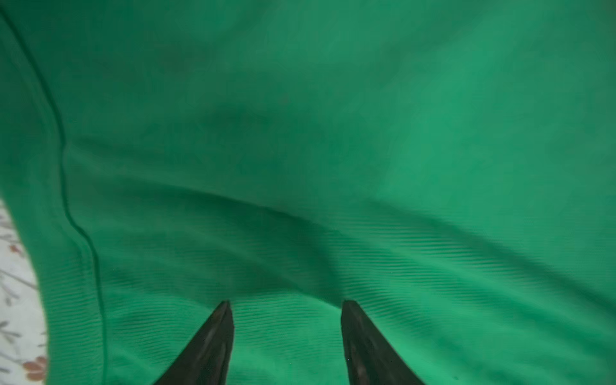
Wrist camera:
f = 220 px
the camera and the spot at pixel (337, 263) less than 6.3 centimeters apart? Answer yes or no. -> no
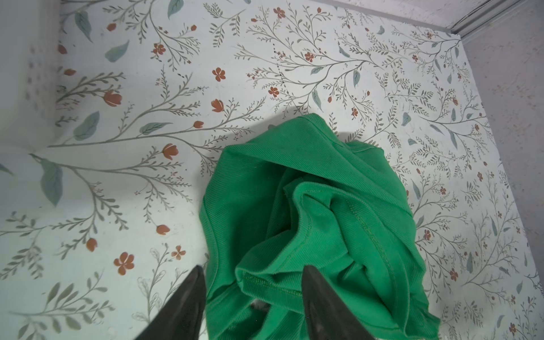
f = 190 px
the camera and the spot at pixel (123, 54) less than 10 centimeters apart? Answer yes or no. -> no
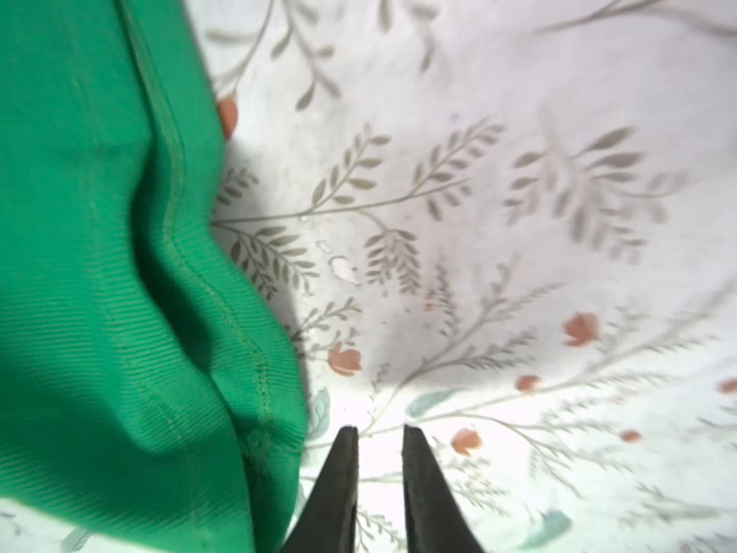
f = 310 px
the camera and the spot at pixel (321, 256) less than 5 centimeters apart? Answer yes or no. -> no
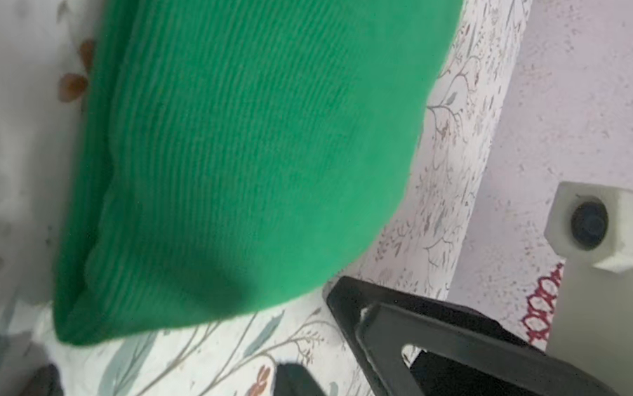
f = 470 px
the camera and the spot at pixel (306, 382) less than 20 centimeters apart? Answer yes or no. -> yes
